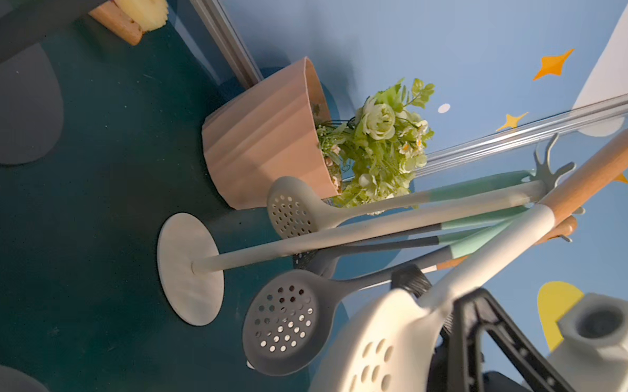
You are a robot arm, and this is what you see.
the spot at pixel (110, 356) camera range (cm): 28.1
the spot at pixel (107, 202) z-depth (cm): 32.7
the spot at pixel (151, 286) depth (cm): 35.2
the spot at pixel (212, 135) vs the spot at pixel (225, 93) nearer: spot at pixel (212, 135)
nearer to lens (the spot at pixel (309, 209) / the spot at pixel (540, 2)): spot at pixel (309, 209)
